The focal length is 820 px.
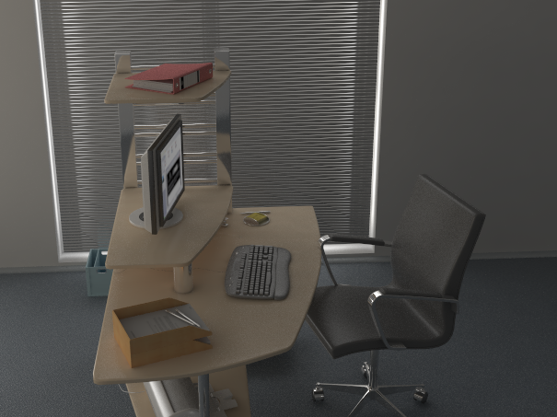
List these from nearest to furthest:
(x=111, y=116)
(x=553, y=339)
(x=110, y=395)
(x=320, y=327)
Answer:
(x=320, y=327) < (x=110, y=395) < (x=553, y=339) < (x=111, y=116)

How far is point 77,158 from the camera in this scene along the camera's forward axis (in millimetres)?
4899

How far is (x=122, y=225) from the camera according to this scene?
11.8ft

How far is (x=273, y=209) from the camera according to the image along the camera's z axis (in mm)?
4184

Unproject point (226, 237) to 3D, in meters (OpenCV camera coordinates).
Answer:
(-0.24, 0.14, 3.87)

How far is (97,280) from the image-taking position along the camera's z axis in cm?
477

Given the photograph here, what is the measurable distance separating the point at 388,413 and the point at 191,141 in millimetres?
1999

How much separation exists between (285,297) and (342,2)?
2.07 meters

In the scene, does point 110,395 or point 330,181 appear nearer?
point 110,395

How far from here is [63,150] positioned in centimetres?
487

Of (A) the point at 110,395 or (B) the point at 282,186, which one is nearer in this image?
(A) the point at 110,395

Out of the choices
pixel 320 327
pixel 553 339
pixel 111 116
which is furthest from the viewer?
pixel 111 116

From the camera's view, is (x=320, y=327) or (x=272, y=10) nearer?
(x=320, y=327)

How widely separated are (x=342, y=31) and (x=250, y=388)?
82.8 inches

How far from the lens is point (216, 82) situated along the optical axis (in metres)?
3.62

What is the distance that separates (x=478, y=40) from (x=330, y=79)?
0.87 m

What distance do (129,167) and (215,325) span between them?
116 centimetres

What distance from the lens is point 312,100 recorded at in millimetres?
4902

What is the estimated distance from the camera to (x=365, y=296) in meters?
3.80

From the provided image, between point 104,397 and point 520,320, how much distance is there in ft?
7.54

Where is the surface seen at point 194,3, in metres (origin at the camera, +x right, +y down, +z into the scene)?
(-0.48, -1.18, 4.60)

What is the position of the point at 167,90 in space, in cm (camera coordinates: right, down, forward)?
(-48, -51, 346)

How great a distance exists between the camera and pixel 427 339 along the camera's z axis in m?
3.53
